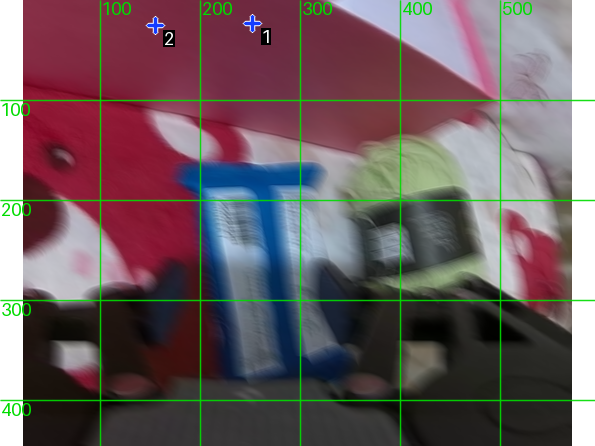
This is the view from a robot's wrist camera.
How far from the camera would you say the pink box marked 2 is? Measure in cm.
13.4 cm
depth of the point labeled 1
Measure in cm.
14.1 cm
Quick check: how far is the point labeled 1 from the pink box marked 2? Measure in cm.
3.8 cm
